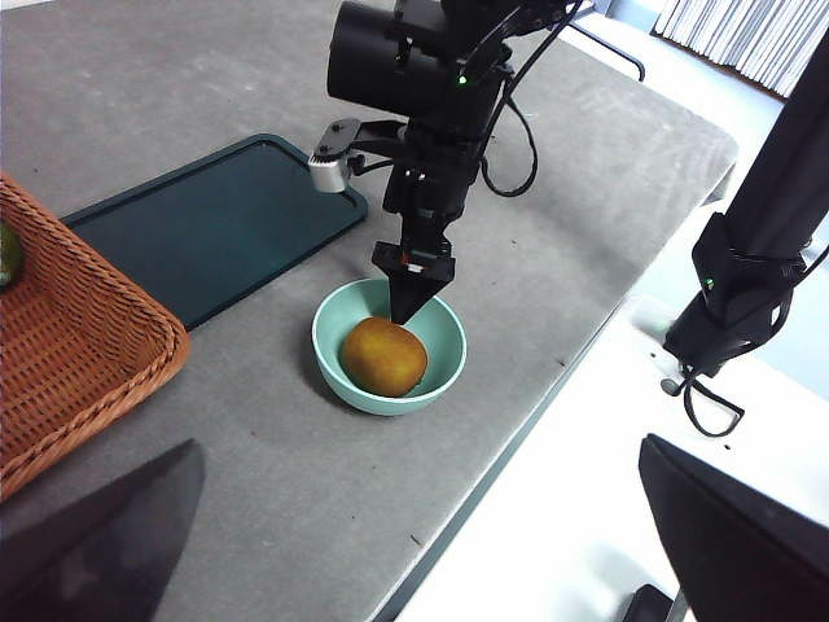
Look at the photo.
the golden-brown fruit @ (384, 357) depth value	46.1cm
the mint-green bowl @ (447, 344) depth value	49.4cm
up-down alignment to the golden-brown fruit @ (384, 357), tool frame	down by 12.4cm
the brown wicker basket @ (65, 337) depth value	44.1cm
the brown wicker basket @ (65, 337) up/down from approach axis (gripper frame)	down by 10.1cm
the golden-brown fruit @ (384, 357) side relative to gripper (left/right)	left
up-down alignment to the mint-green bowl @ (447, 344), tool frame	down by 12.8cm
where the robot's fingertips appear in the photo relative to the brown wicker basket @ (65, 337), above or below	below
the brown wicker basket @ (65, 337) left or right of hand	left
